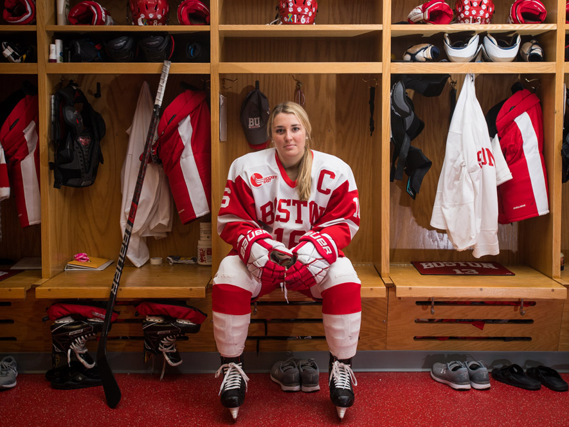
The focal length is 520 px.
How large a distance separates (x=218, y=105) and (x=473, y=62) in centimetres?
123

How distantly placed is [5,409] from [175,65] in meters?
1.62

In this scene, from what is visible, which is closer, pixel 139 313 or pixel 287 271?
pixel 287 271

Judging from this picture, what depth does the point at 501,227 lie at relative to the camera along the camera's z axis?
2830 millimetres

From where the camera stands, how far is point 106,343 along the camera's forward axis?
240 centimetres

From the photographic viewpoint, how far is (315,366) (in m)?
2.32

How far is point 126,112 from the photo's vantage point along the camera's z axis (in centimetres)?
280

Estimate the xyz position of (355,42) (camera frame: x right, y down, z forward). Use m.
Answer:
(0.37, -0.90, 2.75)

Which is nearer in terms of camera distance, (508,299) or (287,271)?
(287,271)

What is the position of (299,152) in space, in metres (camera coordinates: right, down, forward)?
(0.06, -0.26, 2.17)

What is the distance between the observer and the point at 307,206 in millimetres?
2193

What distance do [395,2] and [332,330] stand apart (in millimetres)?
1797

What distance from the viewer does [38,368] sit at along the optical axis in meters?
2.46

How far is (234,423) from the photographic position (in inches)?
77.1

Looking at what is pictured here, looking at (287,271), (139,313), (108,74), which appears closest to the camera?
(287,271)

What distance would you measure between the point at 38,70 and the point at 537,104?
2.38m

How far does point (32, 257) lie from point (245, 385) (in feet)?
5.05

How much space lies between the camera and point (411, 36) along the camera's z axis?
2691 mm

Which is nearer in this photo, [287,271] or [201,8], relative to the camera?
[287,271]

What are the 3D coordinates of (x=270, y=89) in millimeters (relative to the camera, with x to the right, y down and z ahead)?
(-76, -660, 2777)

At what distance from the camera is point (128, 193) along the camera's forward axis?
8.80 feet

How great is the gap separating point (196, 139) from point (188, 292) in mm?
770

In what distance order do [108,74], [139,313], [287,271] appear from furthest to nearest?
[108,74]
[139,313]
[287,271]
